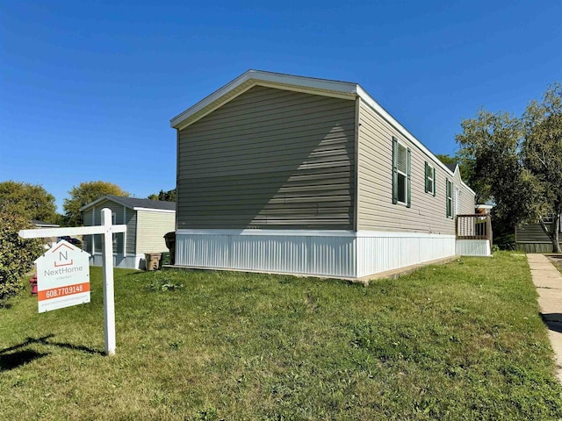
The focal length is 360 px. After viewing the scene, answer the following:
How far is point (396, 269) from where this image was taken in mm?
8828

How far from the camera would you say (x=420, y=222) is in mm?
11125

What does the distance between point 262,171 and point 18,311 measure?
559cm

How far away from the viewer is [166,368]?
3.38m

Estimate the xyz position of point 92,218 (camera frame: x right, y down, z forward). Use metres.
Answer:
(-10.05, 0.45, 19.11)

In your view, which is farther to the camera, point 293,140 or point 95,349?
point 293,140

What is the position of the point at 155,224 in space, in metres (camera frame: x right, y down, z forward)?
(-6.47, 0.75, 18.52)

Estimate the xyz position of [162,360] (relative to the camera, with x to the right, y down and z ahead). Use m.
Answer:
(-1.19, 1.50, 3.60)

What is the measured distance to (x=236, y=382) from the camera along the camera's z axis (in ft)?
10.1

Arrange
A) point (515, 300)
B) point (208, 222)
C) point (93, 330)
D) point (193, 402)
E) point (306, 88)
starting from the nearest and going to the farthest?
point (193, 402) → point (93, 330) → point (515, 300) → point (306, 88) → point (208, 222)

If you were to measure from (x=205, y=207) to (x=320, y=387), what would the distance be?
6.79m

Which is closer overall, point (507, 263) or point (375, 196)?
point (375, 196)

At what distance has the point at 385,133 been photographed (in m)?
8.54

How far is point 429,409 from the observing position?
102 inches

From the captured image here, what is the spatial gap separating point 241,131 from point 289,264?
135 inches

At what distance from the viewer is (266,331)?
4.36 metres

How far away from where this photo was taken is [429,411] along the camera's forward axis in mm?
2566

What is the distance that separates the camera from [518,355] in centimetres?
355

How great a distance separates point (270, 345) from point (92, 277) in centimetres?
1024

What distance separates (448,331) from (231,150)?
631 centimetres

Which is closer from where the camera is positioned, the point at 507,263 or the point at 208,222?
the point at 208,222

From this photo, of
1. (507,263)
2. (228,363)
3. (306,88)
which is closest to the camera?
(228,363)

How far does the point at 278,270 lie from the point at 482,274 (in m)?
5.45
